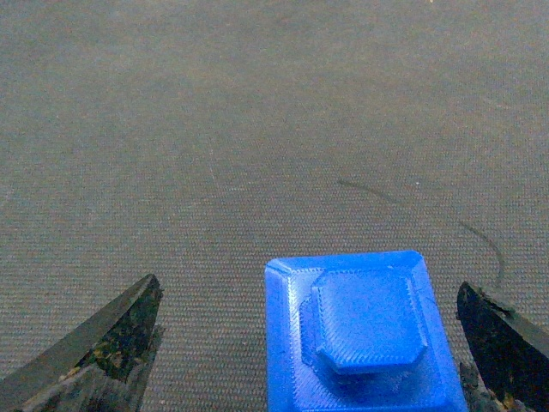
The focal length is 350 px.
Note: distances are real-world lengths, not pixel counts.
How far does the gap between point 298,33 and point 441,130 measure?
6.63 inches

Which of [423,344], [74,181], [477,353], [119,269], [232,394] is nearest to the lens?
[423,344]

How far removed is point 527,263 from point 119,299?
0.598 feet

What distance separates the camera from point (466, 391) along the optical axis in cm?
8.9

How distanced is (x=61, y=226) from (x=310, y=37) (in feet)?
0.84

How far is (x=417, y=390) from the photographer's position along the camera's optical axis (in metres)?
0.07

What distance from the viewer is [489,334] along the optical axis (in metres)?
0.09

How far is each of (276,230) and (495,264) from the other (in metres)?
0.11

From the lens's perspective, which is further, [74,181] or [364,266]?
[74,181]

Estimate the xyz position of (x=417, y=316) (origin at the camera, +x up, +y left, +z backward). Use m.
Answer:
(-0.021, -0.028, -0.072)

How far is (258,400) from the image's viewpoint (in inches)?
5.58

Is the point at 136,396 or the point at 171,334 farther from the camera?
the point at 171,334

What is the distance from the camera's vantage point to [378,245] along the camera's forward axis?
0.591 feet

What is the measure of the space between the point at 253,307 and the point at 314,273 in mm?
86

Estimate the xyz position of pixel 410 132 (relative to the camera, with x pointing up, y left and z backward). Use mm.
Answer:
(55, -85, -231)

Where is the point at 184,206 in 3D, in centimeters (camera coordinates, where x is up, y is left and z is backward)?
(0.5, 5.8, -20.2)

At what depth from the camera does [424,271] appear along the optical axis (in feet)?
0.27

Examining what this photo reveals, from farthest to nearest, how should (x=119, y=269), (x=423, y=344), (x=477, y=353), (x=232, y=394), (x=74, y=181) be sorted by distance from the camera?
(x=74, y=181), (x=119, y=269), (x=232, y=394), (x=477, y=353), (x=423, y=344)

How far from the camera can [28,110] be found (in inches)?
10.47

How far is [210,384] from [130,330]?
0.08 meters

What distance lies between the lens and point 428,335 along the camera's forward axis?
0.235ft

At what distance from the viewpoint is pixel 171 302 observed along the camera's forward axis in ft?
0.55
